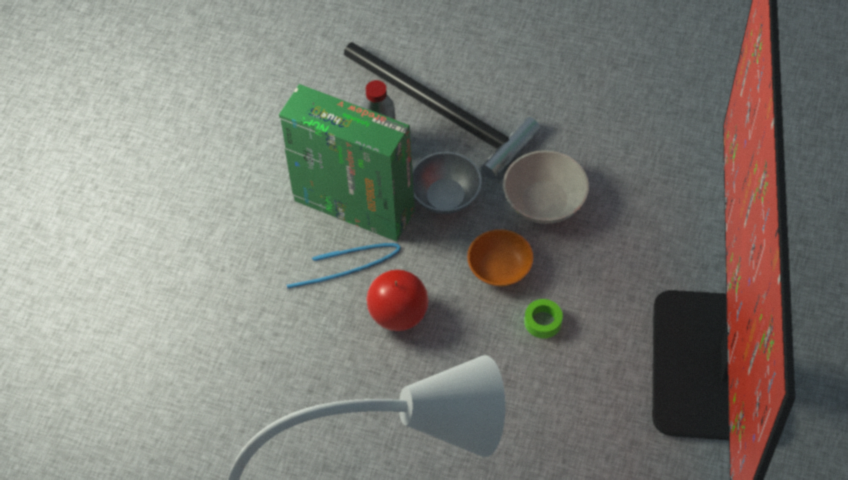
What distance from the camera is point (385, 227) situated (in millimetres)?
2158

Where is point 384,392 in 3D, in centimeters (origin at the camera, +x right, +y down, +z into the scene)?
(-5.3, 20.4, 204.8)

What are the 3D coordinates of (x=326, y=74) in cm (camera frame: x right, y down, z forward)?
(-14.9, -25.4, 234.6)

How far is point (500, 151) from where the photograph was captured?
2226mm

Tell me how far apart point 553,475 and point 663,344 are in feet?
0.795

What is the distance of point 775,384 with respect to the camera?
1537 millimetres

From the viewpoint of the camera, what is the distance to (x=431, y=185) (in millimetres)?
2224

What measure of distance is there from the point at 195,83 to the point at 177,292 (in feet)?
1.222

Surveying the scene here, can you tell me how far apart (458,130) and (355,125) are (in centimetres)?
28.7

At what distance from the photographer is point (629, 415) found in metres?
2.020

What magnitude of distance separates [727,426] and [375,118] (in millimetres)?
615

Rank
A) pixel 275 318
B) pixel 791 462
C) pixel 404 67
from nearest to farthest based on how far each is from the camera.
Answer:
pixel 791 462 < pixel 275 318 < pixel 404 67

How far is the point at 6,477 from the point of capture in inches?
78.56

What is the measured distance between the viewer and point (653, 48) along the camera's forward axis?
2357 mm

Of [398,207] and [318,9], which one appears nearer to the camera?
[398,207]

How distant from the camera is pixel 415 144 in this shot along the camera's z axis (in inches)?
89.35

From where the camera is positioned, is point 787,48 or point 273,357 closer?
point 273,357
